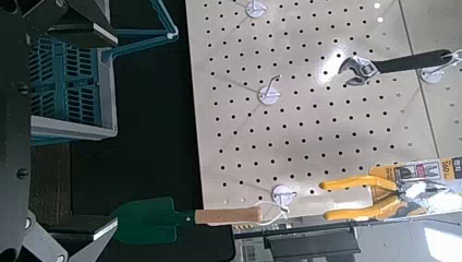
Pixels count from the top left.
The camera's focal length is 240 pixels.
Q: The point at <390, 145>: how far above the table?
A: 2.7 centimeters.
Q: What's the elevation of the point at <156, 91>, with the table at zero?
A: 0.0 centimeters.
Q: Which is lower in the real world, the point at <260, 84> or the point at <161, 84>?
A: The point at <161, 84>.
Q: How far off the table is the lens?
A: 43.5 centimeters.
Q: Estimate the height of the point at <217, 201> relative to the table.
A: 2.2 centimeters.
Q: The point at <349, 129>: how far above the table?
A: 2.7 centimeters.
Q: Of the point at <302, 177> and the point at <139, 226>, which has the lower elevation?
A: The point at <302, 177>.
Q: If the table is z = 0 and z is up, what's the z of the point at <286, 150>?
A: 2.5 centimeters.
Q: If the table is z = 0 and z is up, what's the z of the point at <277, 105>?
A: 2.5 centimeters.
